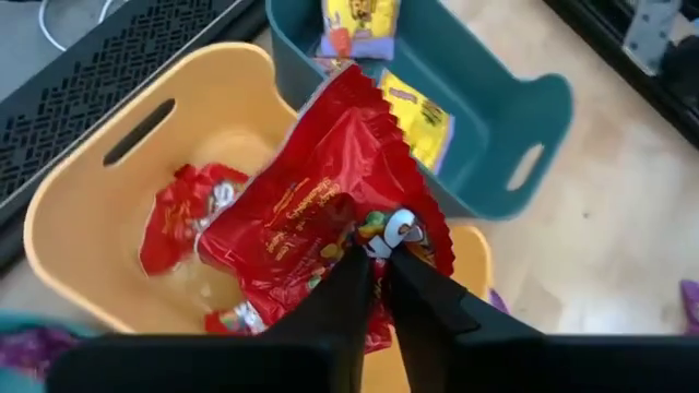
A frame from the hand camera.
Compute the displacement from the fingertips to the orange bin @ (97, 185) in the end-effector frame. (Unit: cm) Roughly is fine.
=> Left 13cm, then up 1cm, then forward 6cm
